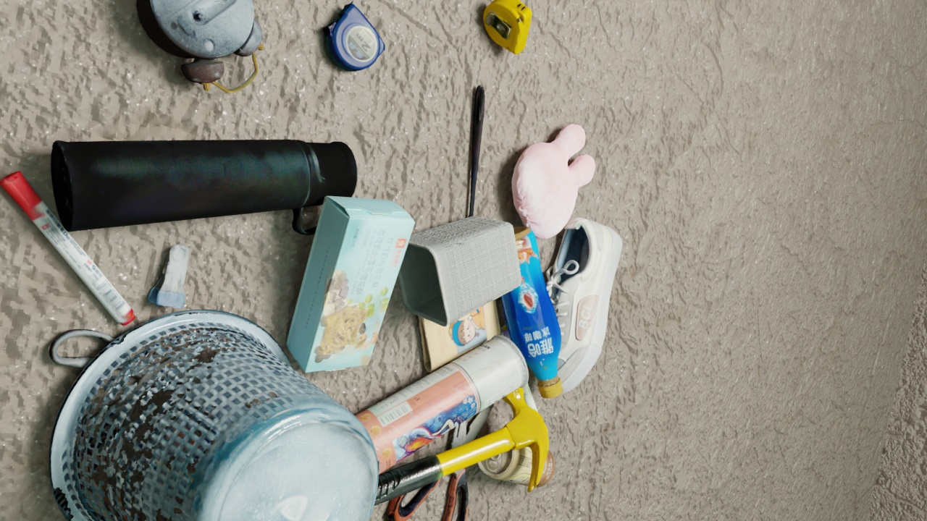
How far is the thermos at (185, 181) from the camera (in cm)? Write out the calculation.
Edge pixels: (52, 187), (356, 187)
Real span across the view ≈ 26.3 cm
Span in pixels = 356 − 52 = 304 px
Focal length ≈ 660 px
Distance = focal length × real span / span in pixels = 660 × 26.3 / 304 = 57.1 cm
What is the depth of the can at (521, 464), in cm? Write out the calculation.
Edge pixels: (478, 462), (552, 476)
Real span across the view ≈ 9.9 cm
Span in pixels = √((552 − 478)² + (476 − 462)²) = 75 px
Distance = focal length × real span / span in pixels = 660 × 9.9 / 75 = 87.1 cm
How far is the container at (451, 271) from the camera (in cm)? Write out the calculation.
Edge pixels: (398, 276), (520, 275)
Real span across the view ≈ 13.7 cm
Span in pixels = √((520 − 398)² + (276 − 275)²) = 122 px
Distance = focal length × real span / span in pixels = 660 × 13.7 / 122 = 74.1 cm
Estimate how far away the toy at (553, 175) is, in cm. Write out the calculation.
Edge pixels: (580, 125), (525, 225)
Real span across the view ≈ 14.8 cm
Span in pixels = √((580 − 525)² + (225 − 125)²) = 114 px
Distance = focal length × real span / span in pixels = 660 × 14.8 / 114 = 85.7 cm
